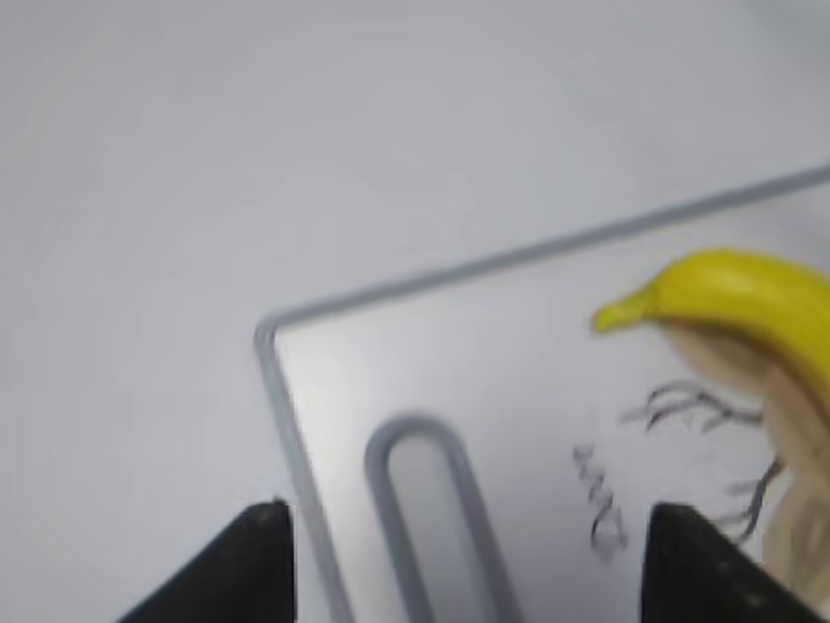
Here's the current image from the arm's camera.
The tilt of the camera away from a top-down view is 14°.
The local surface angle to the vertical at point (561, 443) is 89°.
